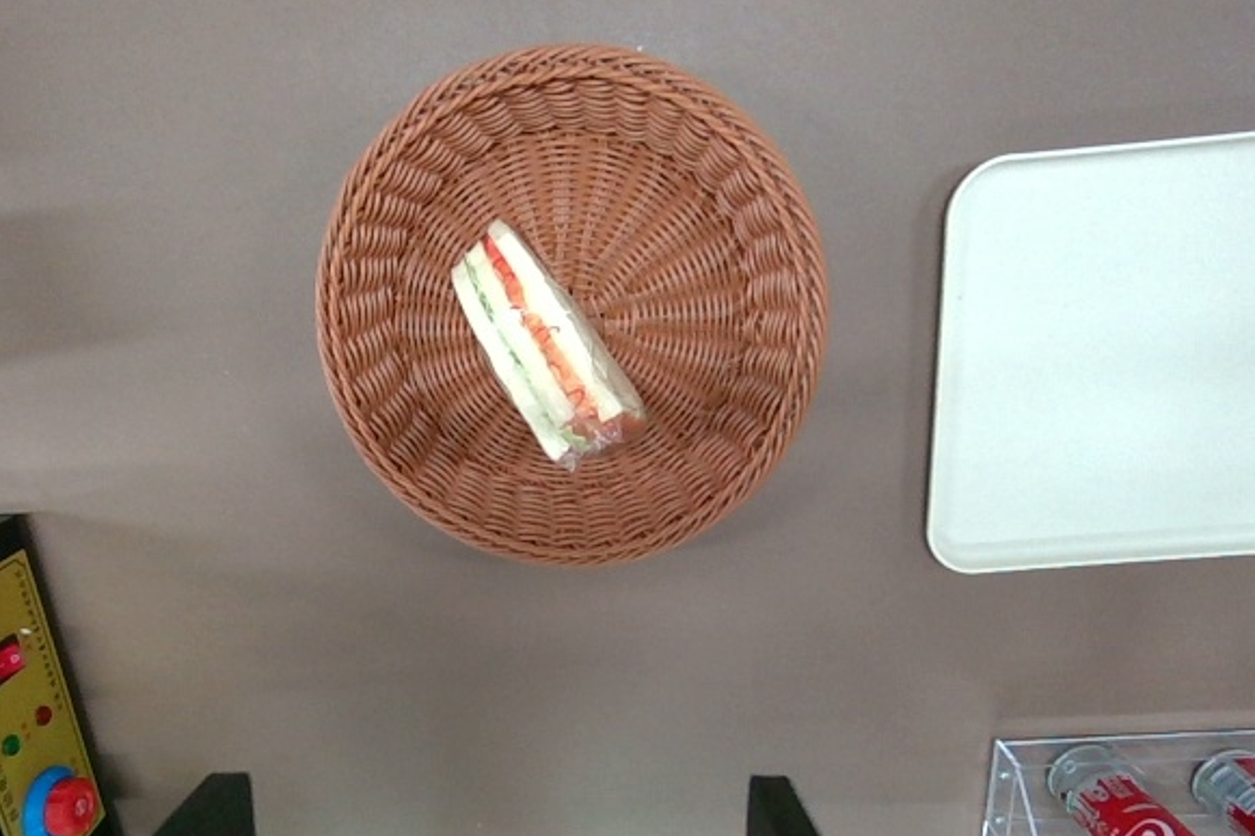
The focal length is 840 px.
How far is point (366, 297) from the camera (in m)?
0.50
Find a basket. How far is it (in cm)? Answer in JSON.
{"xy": [726, 430], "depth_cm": 52.6}
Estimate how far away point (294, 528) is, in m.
0.59
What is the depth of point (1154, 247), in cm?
50.5
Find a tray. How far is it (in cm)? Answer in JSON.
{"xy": [1094, 357], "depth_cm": 52.9}
